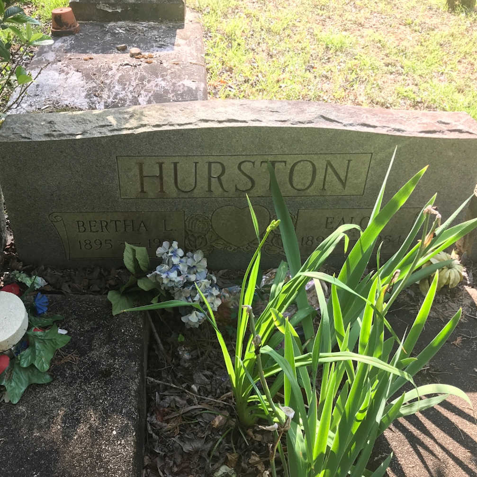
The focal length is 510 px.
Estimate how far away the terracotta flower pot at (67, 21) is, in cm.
468.8
